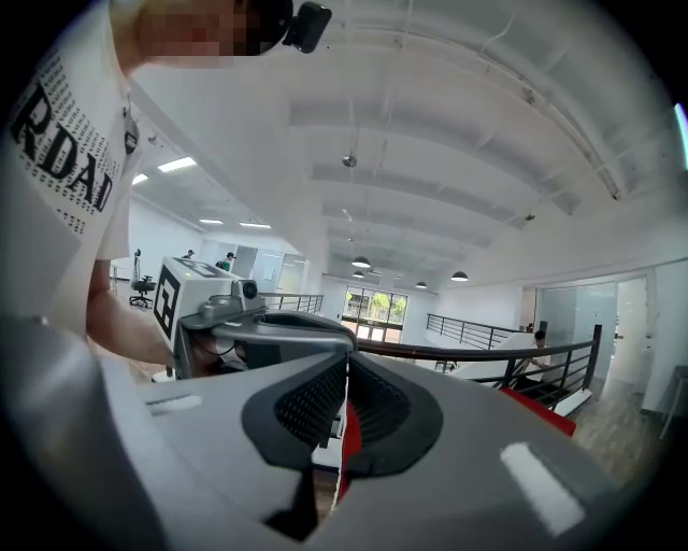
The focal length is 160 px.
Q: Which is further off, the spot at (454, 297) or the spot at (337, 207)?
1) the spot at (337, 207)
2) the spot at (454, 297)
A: 2
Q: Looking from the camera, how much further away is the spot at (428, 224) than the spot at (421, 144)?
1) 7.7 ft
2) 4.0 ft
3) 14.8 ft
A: 1
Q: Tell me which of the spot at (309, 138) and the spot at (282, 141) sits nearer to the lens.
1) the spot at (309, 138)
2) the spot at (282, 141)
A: 2
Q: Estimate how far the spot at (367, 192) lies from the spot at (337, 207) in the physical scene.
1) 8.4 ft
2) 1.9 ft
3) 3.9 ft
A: 3
